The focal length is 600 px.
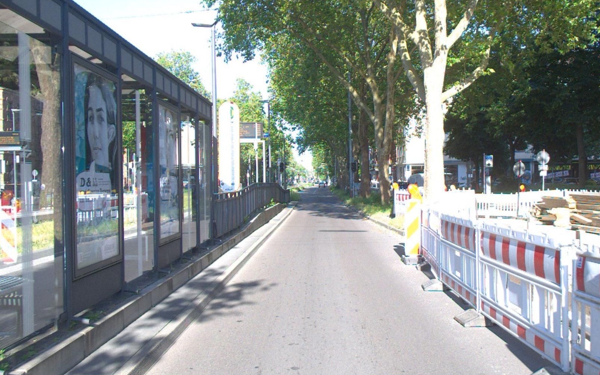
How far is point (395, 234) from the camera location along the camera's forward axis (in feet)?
58.5

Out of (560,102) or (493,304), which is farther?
(560,102)

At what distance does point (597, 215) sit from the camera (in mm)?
20053

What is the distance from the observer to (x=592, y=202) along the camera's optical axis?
2294cm

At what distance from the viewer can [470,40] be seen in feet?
59.9

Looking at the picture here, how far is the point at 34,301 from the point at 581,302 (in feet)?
13.2

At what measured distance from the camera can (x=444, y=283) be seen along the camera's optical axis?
8708mm

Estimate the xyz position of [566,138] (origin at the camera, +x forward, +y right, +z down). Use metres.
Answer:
(48.75, 21.95, -3.84)

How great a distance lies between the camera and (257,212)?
2003 centimetres

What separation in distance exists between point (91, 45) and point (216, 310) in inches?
132

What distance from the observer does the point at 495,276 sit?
6.31 meters

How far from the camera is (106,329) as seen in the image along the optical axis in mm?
5461

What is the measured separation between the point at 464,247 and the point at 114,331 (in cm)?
424

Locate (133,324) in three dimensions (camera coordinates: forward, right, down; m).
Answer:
(6.18, -1.68, 1.31)

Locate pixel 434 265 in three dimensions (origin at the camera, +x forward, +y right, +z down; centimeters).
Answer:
(1025, 231, 126)

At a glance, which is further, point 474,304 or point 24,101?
point 474,304

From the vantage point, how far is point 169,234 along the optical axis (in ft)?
27.8

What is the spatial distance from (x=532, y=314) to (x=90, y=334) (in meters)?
3.83

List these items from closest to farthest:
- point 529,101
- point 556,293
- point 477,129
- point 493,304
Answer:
point 556,293
point 493,304
point 529,101
point 477,129

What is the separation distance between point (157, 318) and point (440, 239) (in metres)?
4.78

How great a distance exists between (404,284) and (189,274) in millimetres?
3207

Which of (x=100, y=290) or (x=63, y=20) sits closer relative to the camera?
(x=63, y=20)

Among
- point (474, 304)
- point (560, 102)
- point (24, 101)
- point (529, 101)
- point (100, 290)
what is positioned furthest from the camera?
point (529, 101)
